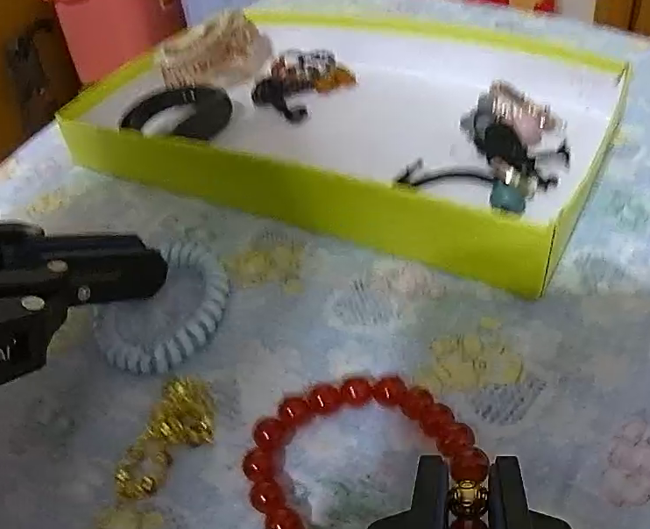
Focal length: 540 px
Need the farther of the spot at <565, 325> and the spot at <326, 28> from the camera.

The spot at <326, 28>

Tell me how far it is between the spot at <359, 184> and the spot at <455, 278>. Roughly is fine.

2 inches

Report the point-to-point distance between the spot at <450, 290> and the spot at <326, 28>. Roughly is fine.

9 inches

